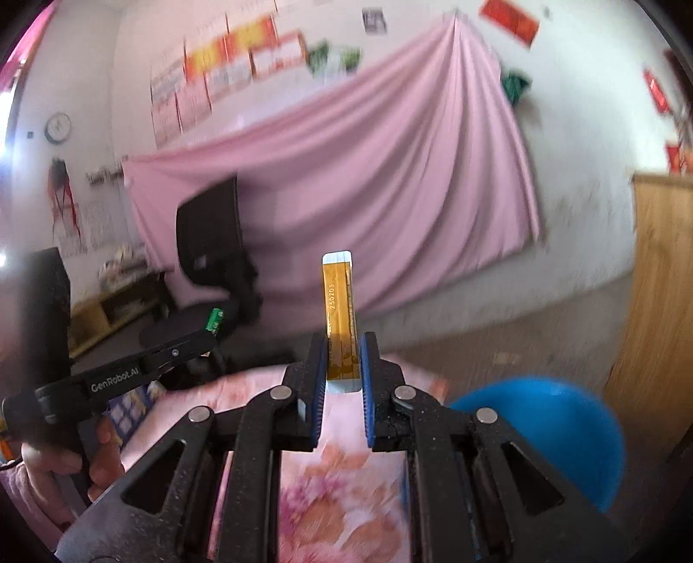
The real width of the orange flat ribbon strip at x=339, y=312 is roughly 14 mm.
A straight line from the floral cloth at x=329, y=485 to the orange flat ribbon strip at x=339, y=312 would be 196 mm long.
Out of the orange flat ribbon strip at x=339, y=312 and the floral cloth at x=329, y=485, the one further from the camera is the floral cloth.
